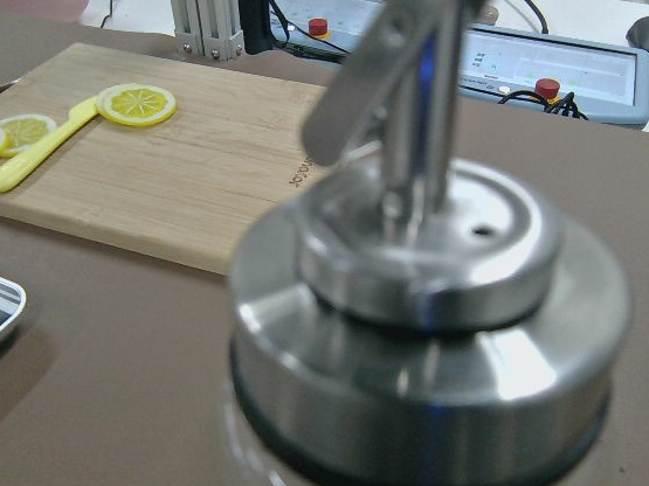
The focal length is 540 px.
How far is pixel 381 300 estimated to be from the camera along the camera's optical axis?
14.7 cm

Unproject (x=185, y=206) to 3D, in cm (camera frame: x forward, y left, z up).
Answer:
(38.0, 9.7, 2.6)

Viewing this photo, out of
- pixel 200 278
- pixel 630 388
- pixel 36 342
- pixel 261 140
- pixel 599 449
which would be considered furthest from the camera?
pixel 261 140

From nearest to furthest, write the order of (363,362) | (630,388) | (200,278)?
1. (363,362)
2. (630,388)
3. (200,278)

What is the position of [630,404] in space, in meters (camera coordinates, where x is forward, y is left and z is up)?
(0.286, -0.165, -0.087)

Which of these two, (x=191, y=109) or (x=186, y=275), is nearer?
(x=186, y=275)

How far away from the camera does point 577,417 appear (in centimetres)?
16.5

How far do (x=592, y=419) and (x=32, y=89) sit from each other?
0.52 m

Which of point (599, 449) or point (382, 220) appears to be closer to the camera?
point (382, 220)

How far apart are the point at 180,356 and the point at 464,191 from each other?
199 mm

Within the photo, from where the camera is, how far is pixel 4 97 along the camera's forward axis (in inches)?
19.28

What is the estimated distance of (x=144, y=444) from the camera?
27.0 cm

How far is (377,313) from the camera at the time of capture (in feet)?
0.49

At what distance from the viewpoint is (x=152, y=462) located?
263 millimetres

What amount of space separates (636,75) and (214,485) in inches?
28.97

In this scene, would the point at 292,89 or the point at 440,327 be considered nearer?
the point at 440,327

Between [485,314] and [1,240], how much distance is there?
353 mm

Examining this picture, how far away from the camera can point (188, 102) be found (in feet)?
1.59

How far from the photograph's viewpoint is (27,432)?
274mm

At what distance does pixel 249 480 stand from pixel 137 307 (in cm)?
14.8

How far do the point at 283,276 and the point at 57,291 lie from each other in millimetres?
231

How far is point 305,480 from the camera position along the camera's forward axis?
0.530 feet

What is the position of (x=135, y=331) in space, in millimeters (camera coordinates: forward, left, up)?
(321, 112, -52)
